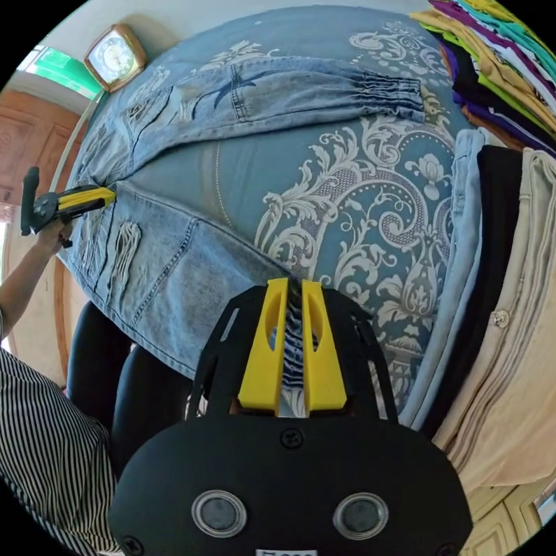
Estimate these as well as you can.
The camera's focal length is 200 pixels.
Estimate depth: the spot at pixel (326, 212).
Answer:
Looks like 213 millimeters.
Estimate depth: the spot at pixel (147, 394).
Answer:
Looks like 253 millimeters.
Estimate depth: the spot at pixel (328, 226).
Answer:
Looks like 212 millimeters.
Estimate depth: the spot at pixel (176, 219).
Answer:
Looks like 271 millimeters.
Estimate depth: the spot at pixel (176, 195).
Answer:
Looks like 283 millimeters.
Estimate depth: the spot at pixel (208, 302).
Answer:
Looks like 242 millimeters.
